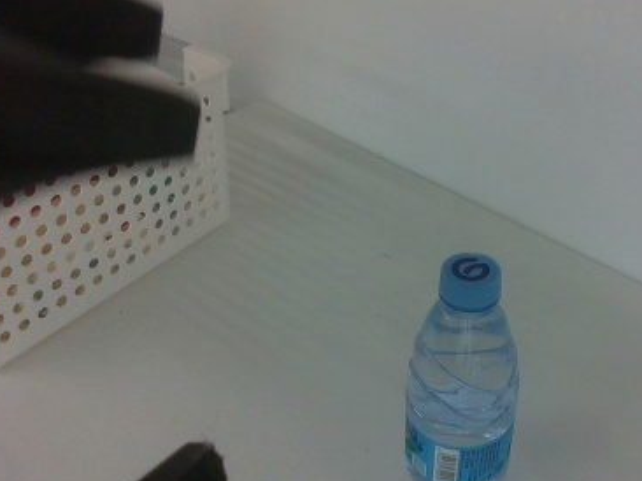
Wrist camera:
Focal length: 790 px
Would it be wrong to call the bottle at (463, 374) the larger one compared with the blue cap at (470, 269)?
No
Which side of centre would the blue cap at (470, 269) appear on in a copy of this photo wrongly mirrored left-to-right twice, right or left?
Right
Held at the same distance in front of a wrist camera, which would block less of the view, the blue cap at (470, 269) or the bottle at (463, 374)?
The blue cap
